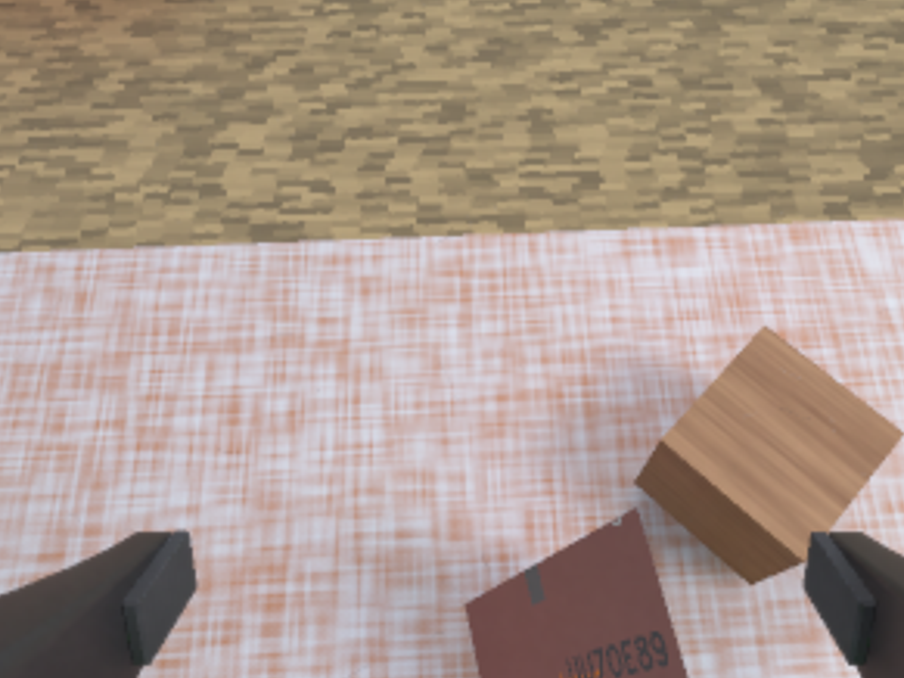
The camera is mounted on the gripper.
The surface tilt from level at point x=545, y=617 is 68 deg.
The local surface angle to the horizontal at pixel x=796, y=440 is 0 deg.
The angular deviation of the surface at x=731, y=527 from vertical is 0 deg.
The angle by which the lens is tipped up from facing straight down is 25 deg.
